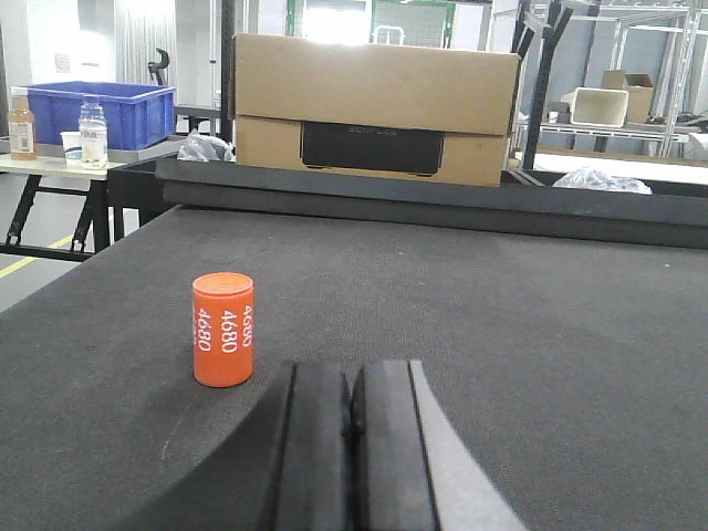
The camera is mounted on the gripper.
Relative to the camera, the pale side table @ x=44, y=166 sits at a depth of 55.9 in.
The estimated depth of the orange cylinder @ x=224, y=328 from the camera is 16.1 in.
Of the two, the surface at x=49, y=103 and the cardboard box @ x=376, y=105, the one nearest the camera is the cardboard box @ x=376, y=105.
The range from the camera to the surface at x=424, y=195 is 36.2 in.
The blue crate @ x=135, y=120 sits 60.3 in from the camera.
